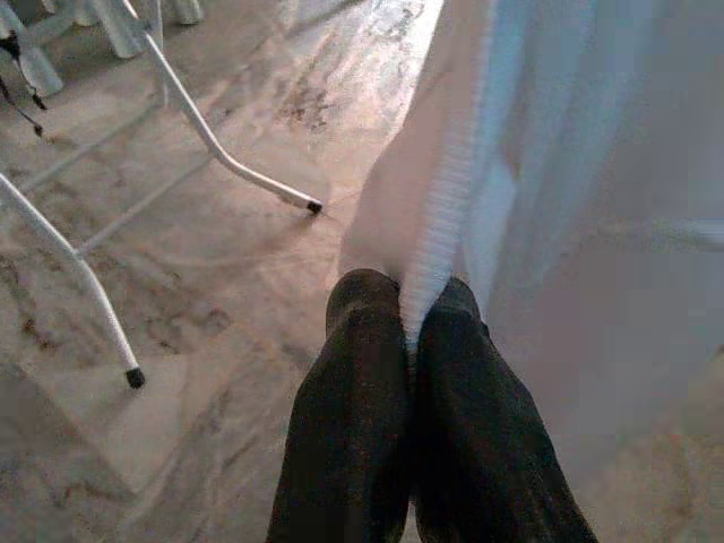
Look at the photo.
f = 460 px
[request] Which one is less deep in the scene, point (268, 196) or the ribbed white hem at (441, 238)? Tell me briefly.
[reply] The ribbed white hem at (441, 238), it seems.
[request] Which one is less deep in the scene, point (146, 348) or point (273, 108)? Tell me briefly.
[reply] Point (146, 348), it seems.
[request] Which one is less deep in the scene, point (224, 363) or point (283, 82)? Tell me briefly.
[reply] Point (224, 363), it seems.
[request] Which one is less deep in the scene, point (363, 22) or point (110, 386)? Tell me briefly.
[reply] Point (110, 386), it seems.
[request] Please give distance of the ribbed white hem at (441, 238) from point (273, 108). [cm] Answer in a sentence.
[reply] I'd say 119.0 centimetres.
